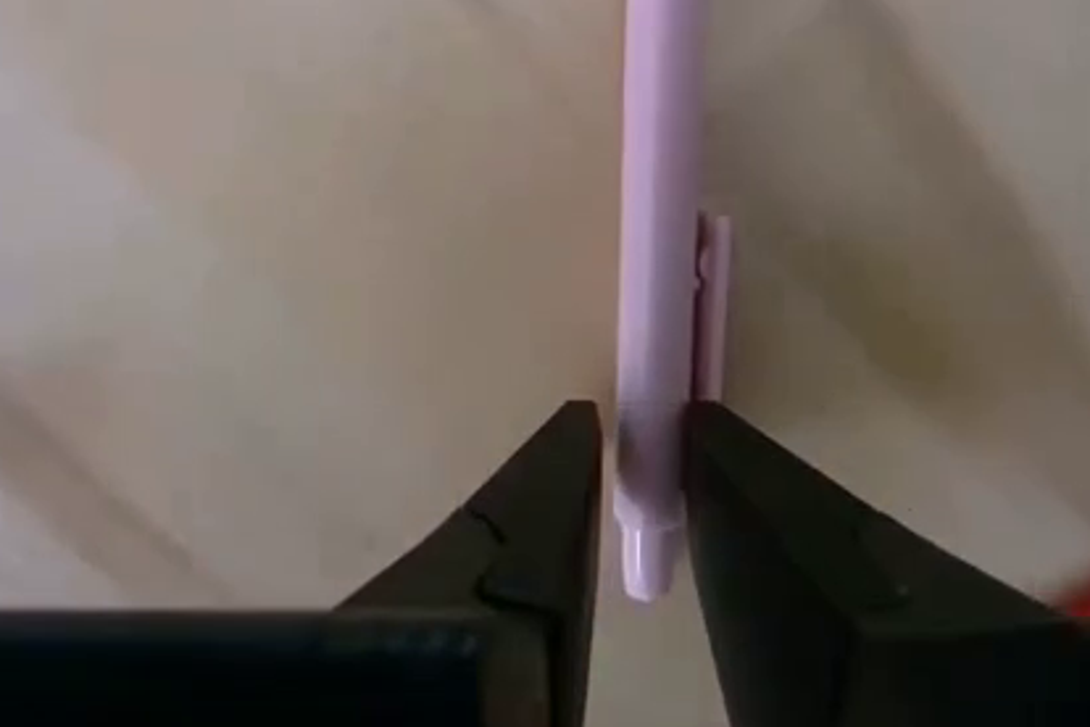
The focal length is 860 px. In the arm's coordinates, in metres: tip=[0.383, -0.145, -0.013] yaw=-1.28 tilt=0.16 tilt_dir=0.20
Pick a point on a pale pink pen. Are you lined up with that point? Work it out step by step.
Pale pink pen: at (672, 246)
Spot straight below the gripper: (655, 446)
Error right in the image ≈ 0.001 m
Error up in the image ≈ 0.027 m
Image right, in the arm's axes = (cos(yaw), sin(yaw)) = (cos(-1.28), sin(-1.28)) = (0.287, -0.958)
Image up, in the arm's axes = (-sin(yaw), cos(yaw)) = (0.958, 0.287)
Move = error right × image right + error up × image up = 0.001 × (0.287, -0.958) + 0.027 × (0.958, 0.287) = (0.026, 0.007) m
Goal = tip + move = (0.383, -0.145) + (0.026, 0.007) = (0.409, -0.138) m
Distance to move = √(0.026² + 0.007²) = 0.027 m
Lined up (within 0.02 m)? 0.027 ≥ 0.02, so no
